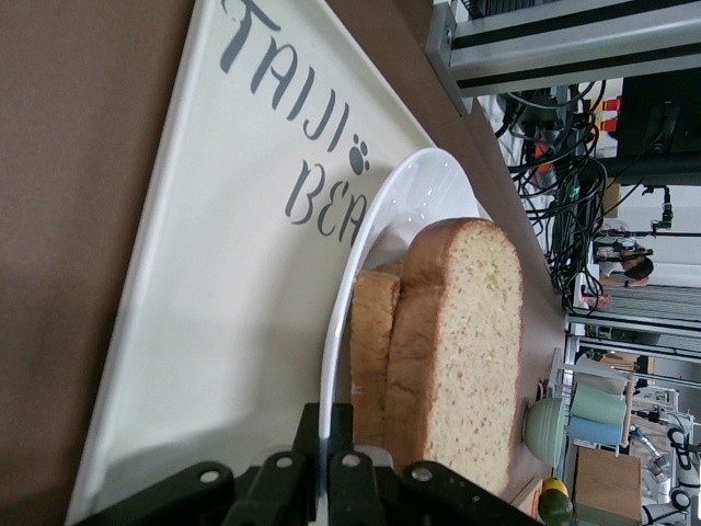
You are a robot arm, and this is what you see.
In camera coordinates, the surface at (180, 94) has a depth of 0.126 m.
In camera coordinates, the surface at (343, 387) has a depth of 0.173 m.
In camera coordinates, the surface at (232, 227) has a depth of 0.148 m.
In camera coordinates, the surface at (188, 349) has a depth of 0.135 m.
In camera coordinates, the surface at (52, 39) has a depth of 0.100 m.
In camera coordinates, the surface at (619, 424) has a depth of 0.959 m.
